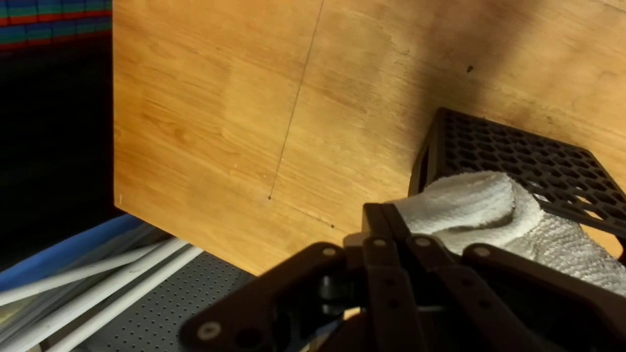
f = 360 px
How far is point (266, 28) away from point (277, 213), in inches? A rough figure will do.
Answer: Approximately 9 inches
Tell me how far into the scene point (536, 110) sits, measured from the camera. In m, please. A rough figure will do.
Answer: Approximately 0.32 meters
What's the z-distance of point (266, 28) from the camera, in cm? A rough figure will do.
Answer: Approximately 35 centimeters
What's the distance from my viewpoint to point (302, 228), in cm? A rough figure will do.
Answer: Approximately 47 centimeters
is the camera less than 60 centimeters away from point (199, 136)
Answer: Yes
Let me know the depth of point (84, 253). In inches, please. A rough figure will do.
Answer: Approximately 44 inches
